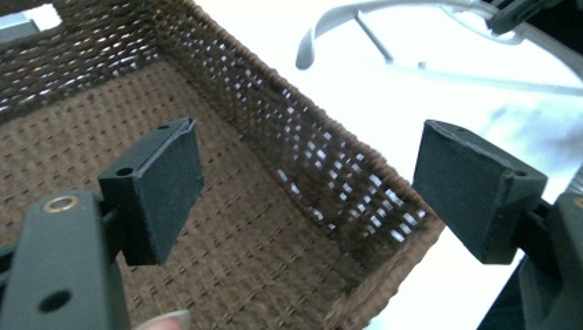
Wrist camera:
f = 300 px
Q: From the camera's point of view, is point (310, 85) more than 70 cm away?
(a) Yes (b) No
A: b
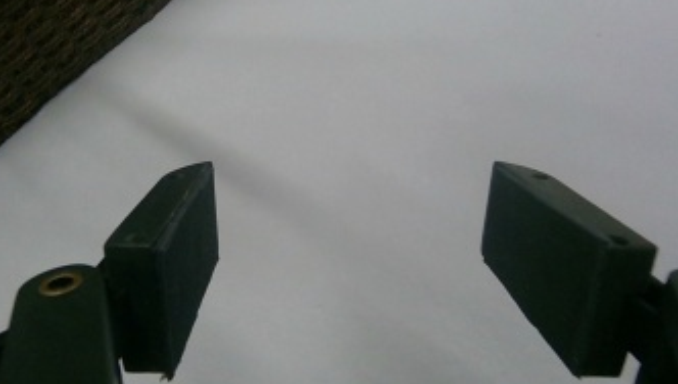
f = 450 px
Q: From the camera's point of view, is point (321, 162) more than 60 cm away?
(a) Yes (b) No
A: b
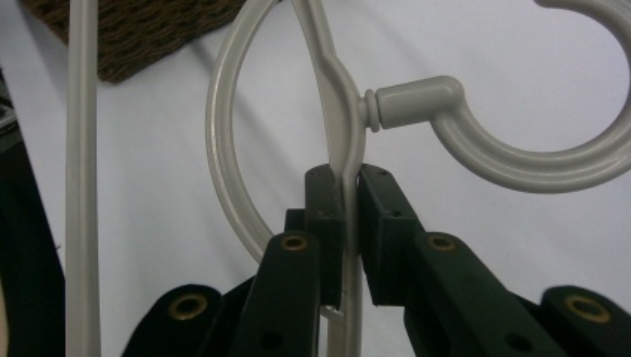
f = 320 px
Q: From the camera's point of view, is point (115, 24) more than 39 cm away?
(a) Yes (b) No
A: b
